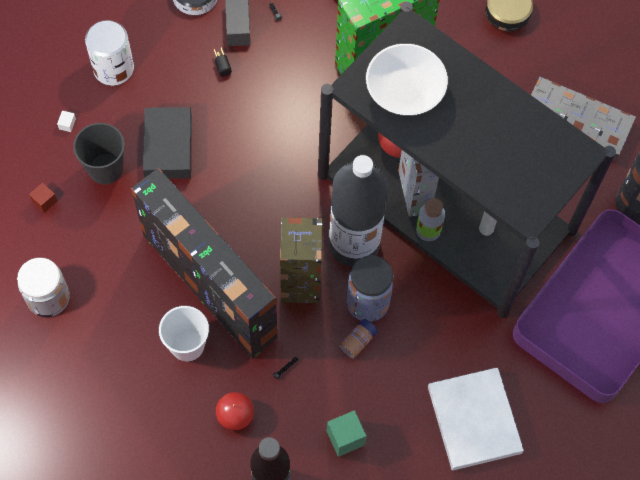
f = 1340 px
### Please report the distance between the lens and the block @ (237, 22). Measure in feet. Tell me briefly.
The block @ (237, 22) appears at a camera distance of 8.0ft.

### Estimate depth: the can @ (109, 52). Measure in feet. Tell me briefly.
By my estimate, the can @ (109, 52) is 7.7ft from the camera.

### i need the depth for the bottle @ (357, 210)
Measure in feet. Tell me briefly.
Looking through the camera, the bottle @ (357, 210) is about 6.9ft away.

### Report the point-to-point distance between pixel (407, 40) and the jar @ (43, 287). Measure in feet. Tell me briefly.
Between pixel (407, 40) and the jar @ (43, 287), the distance is 2.3ft.

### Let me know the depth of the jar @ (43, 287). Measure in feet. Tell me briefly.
The camera sees the jar @ (43, 287) at a depth of 7.2ft.

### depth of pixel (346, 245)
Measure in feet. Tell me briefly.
Pixel (346, 245) sits 7.3ft from the camera.

